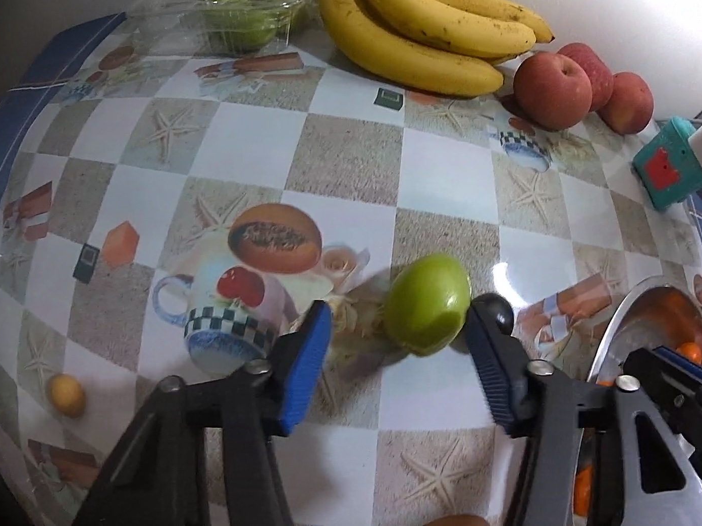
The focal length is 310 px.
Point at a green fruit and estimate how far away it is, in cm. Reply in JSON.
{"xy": [426, 304], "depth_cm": 12.8}
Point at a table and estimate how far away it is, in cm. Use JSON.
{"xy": [441, 153], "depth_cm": 20.7}
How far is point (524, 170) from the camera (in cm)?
22.0
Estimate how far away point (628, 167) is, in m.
0.275
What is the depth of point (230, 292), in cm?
14.3
